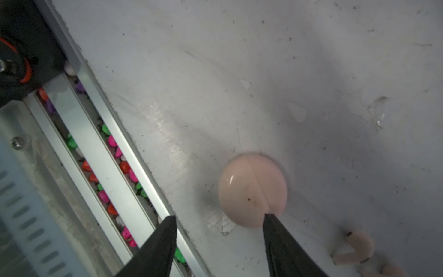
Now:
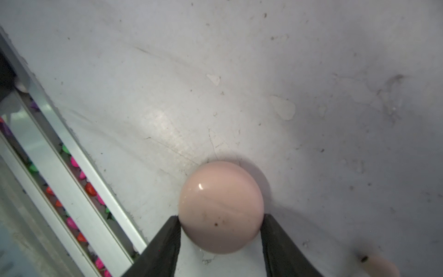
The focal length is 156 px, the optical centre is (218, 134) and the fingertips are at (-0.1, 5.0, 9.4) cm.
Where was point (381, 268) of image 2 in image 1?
[361, 241]
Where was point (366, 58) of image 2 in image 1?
[361, 81]
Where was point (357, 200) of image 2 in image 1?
[347, 189]
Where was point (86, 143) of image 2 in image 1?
[129, 125]
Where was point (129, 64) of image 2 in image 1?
[175, 63]
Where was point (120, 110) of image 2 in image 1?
[163, 100]
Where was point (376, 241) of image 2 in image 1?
[358, 221]
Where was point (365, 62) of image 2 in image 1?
[360, 84]
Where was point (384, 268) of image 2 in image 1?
[363, 241]
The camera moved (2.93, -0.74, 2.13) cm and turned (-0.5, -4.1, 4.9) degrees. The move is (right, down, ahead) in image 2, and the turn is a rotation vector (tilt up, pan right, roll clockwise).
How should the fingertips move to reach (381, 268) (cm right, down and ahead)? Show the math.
Same point in image 1: (361, 241)
Lens distortion: small
With the camera's turn undone = (361, 241) rotated by (0.5, 4.1, -4.9) degrees = (392, 233)
Shift in y = 233 − 268 = -35 px
Pixels from centre = 233 − 134 = 99 px
Depth = (focal length × move down − pixels from centre × move ahead) ÷ shift = (156 × (-0.74) − 99 × 2.13) ÷ (-35) = (-115.44 − 210.87) ÷ (-35) = -326.31 ÷ (-35) = 9.3 cm
Right of the camera ≈ 9.7 cm
Down from the camera ≈ 7.6 cm
From the fingertips = (right, down, depth) − fingertips = (9.7, 7.6, 9.3) − (-0.1, 5.0, 9.4) = (9.8, 2.6, -0.1) cm
Would closing now pinch that exact spot? no
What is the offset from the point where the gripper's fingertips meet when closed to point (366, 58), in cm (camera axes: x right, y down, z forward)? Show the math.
Same point in image 1: (361, 81)
Lens distortion: small
With the camera's turn undone = (361, 81) rotated by (0.5, 4.1, -4.9) degrees = (378, 62)
Shift in x = 378 − 366 = 12 px
Pixels from centre = 378 − 218 = 160 px
Depth = (focal length × move right − pixels from centre × move ahead) ÷ shift = (156 × 2.93 − 160 × 2.13) ÷ 12 = (457.08 − 340.8) ÷ 12 = 116.28 ÷ 12 = 9.7 cm
Right of the camera ≈ 9.2 cm
Down from the camera ≈ -4.4 cm
From the fingertips = (right, down, depth) − fingertips = (9.2, -4.4, 9.7) − (-0.1, 5.0, 9.4) = (9.3, -9.4, 0.3) cm
Would closing now pinch that exact spot? no
